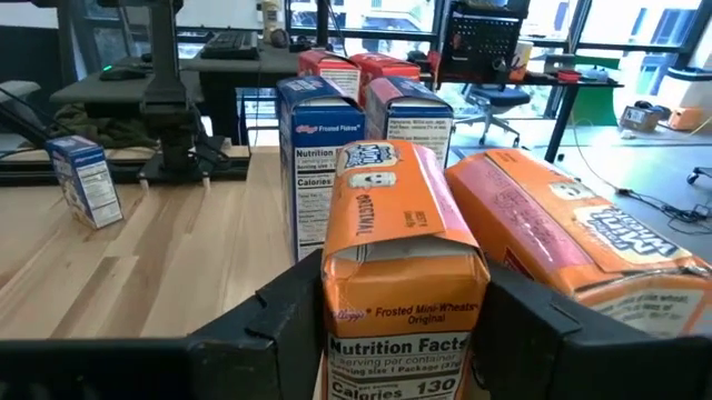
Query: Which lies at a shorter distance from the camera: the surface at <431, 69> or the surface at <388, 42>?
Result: the surface at <431, 69>
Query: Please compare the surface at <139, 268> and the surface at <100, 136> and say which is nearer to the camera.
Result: the surface at <139, 268>
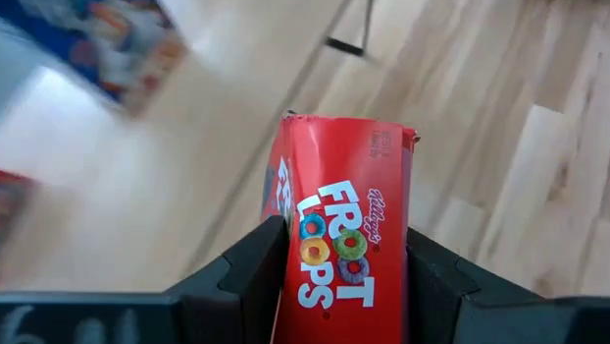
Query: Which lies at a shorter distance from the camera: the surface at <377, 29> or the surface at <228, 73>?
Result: the surface at <228, 73>
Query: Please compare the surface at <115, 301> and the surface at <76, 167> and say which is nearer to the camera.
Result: the surface at <115, 301>
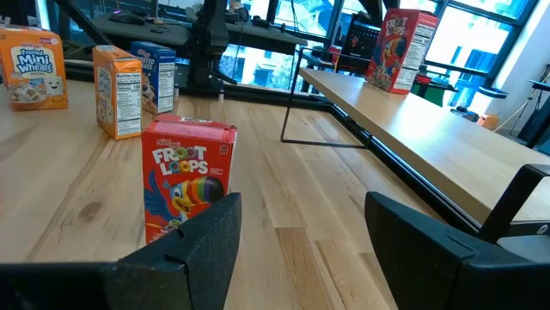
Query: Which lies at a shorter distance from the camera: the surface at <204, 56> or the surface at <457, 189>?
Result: the surface at <457, 189>
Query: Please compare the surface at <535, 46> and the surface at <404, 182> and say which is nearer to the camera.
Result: the surface at <404, 182>
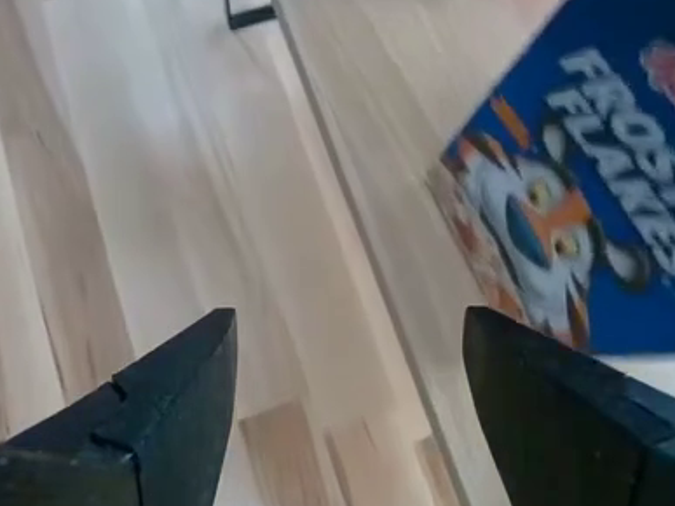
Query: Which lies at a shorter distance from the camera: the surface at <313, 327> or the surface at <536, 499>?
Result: the surface at <536, 499>
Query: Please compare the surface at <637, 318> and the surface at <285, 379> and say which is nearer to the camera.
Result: the surface at <637, 318>
